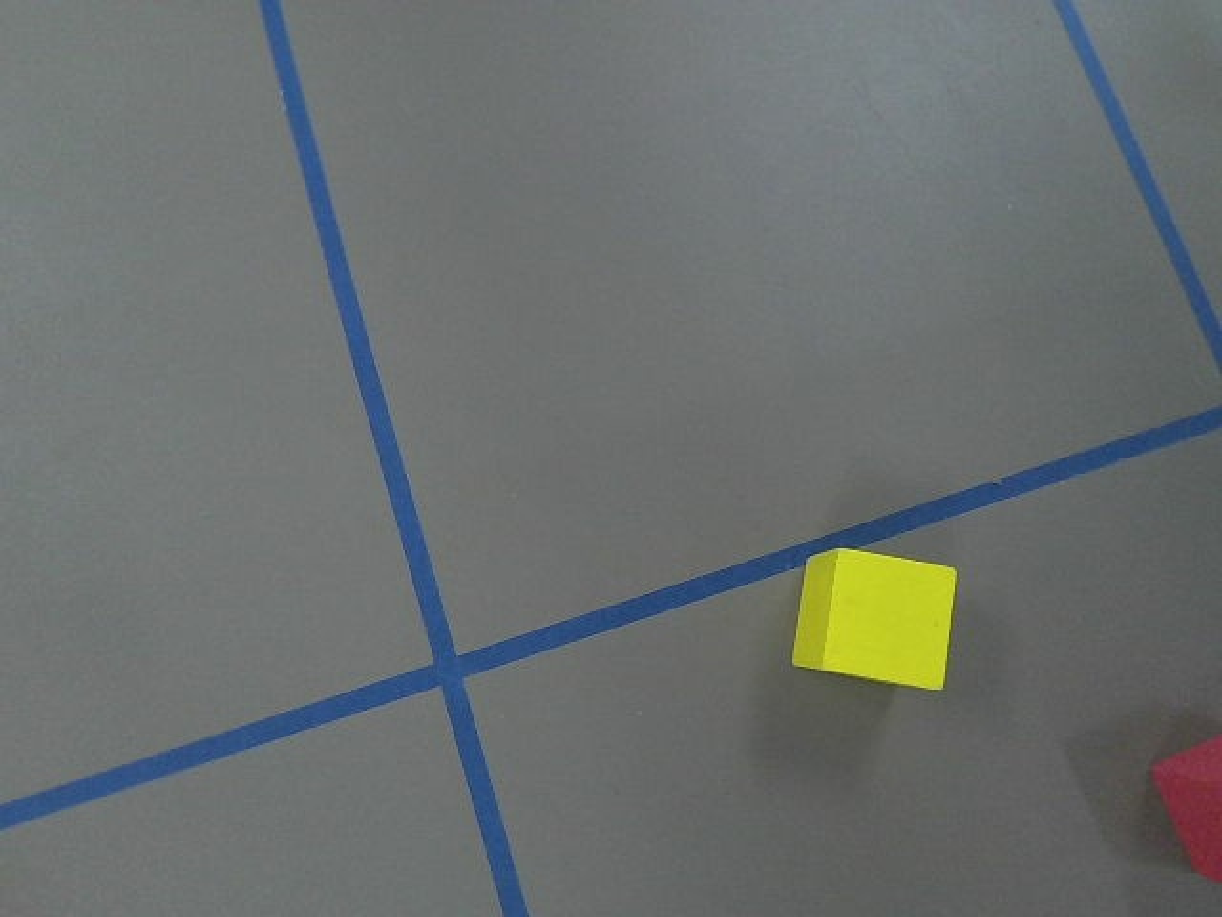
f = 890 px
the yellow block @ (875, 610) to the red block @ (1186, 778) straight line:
15.4 centimeters
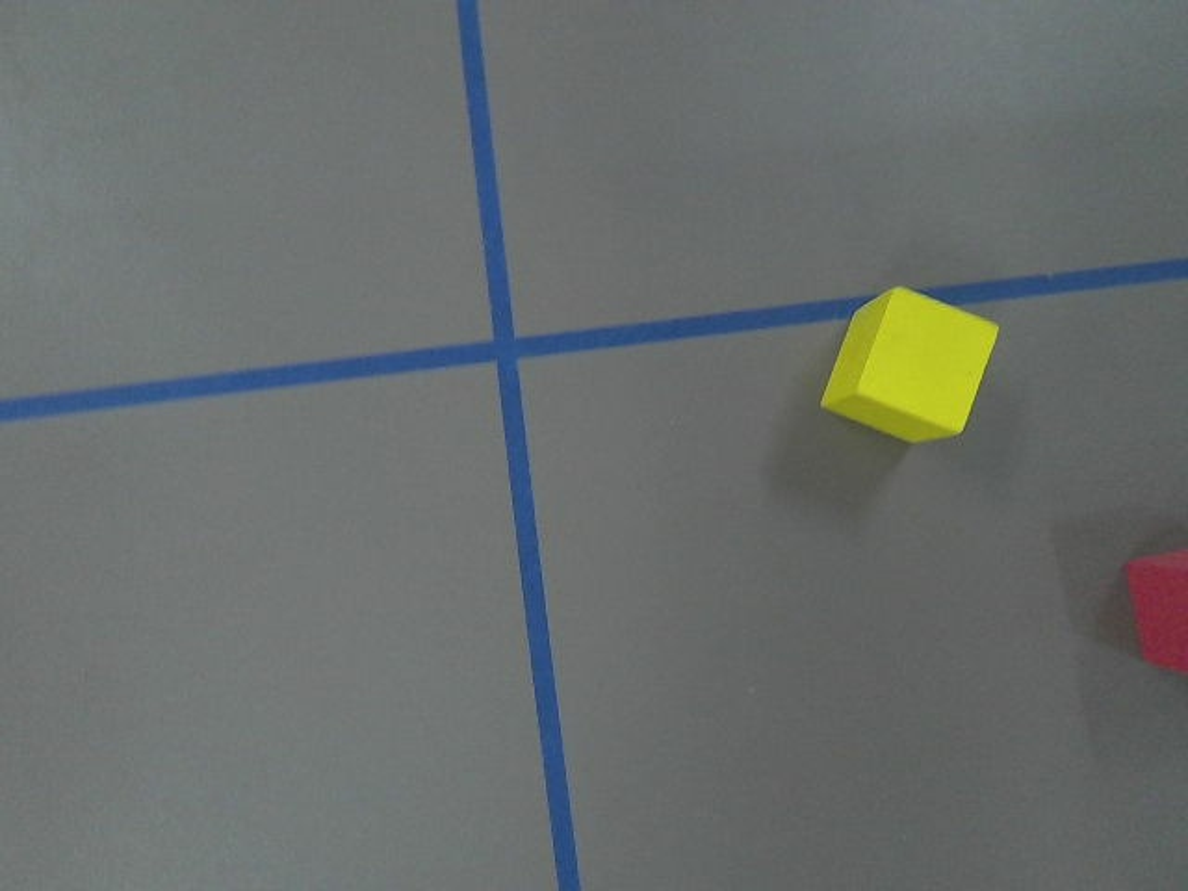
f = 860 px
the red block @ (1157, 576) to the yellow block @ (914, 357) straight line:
15.8 centimeters
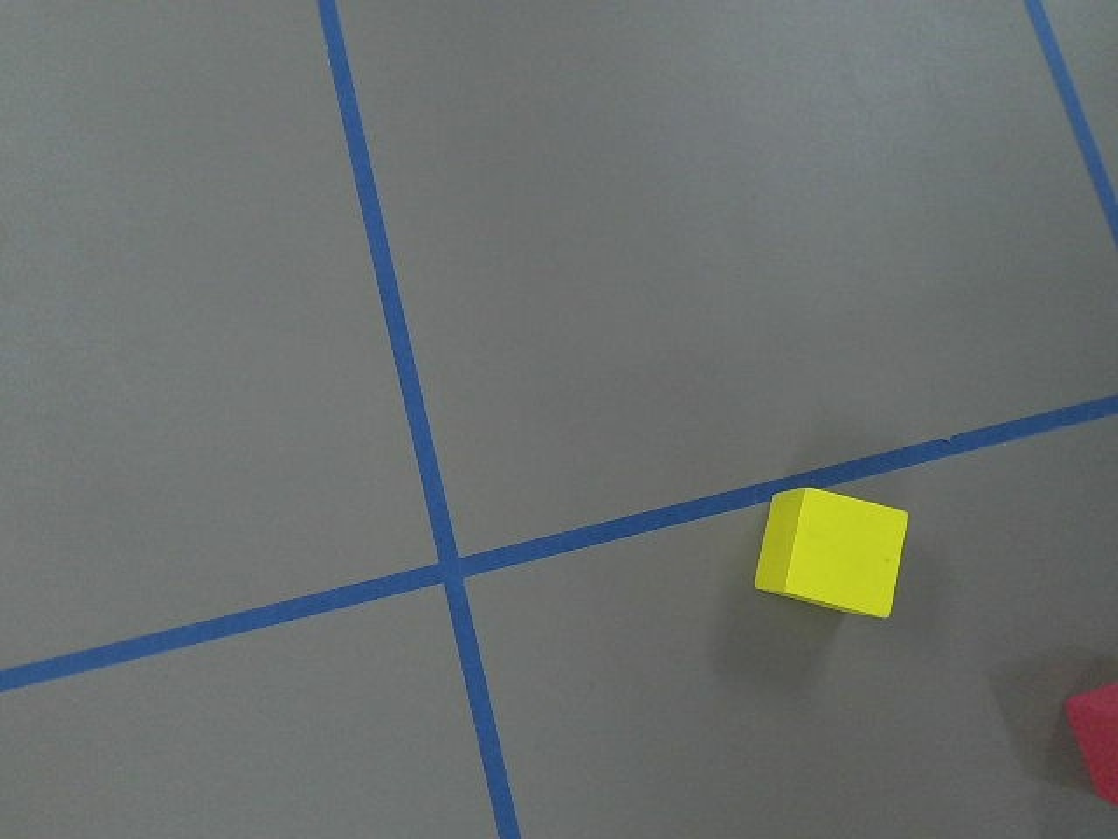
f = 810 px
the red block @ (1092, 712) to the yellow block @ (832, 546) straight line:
16.0 centimeters
